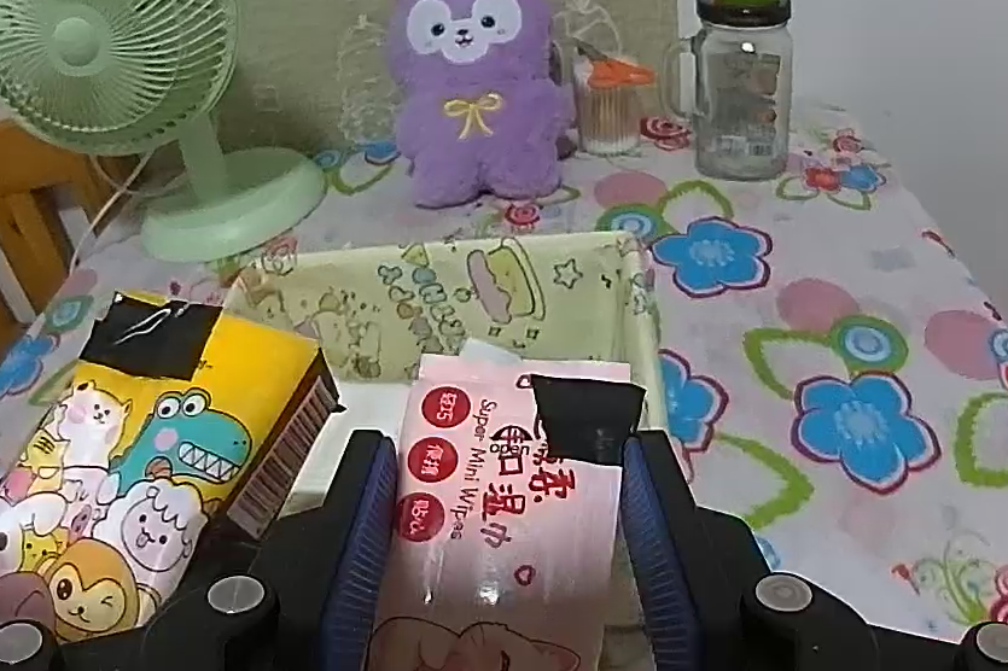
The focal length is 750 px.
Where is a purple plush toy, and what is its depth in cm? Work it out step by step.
Position in the image: (483, 116)
Edge pixels: (396, 78), (548, 64)
Apparent size = √((548 − 396)² + (78 − 64)²) = 153 px
Actual size ≈ 12.3 cm
Depth = focal length × actual size ÷ apparent size = 750 × 12.3 ÷ 153 = 60.3 cm
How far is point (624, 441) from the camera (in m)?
0.122
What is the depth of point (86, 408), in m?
0.123
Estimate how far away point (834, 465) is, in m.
0.336
